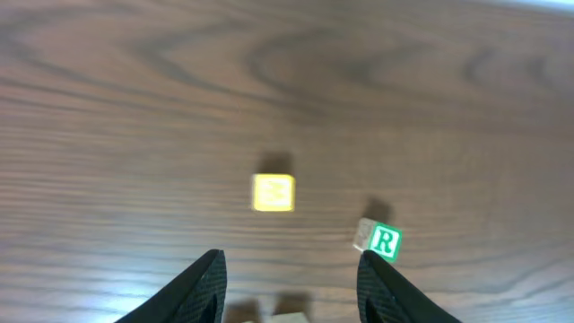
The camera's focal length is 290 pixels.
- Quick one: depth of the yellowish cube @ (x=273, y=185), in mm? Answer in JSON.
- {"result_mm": 245}
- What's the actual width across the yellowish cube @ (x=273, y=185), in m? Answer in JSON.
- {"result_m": 0.034}
